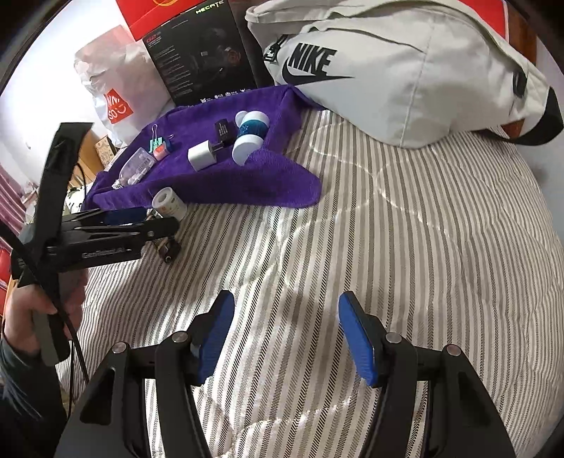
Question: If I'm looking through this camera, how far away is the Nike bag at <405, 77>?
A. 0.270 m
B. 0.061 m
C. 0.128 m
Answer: C.

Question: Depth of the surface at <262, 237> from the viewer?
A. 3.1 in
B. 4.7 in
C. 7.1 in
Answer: C.

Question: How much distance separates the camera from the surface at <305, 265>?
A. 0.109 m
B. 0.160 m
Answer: B.

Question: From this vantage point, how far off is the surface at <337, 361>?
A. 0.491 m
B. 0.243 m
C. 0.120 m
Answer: C.

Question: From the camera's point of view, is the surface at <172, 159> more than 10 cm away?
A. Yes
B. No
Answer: A.

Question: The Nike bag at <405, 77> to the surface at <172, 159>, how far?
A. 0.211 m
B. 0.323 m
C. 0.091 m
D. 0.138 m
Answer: B.

